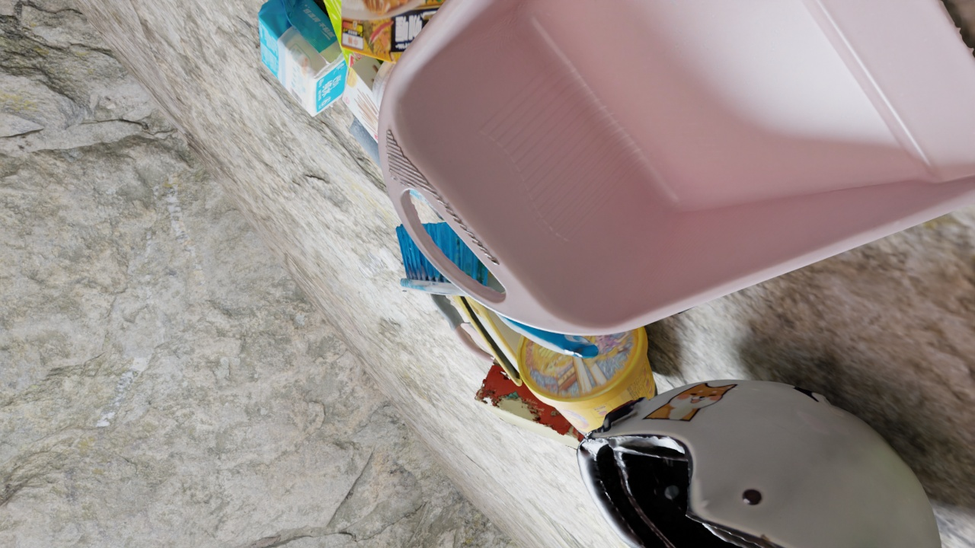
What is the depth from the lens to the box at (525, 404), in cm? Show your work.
Edge pixels: (483, 379), (575, 448)
Real size parallel to the image plane ≈ 14.3 cm
Size in the image = √((575 − 483)² + (448 − 379)²) = 115 px
Focal length ≈ 700 px
Depth = focal length × real size ÷ size in the image = 700 × 14.3 ÷ 115 = 87.0 cm
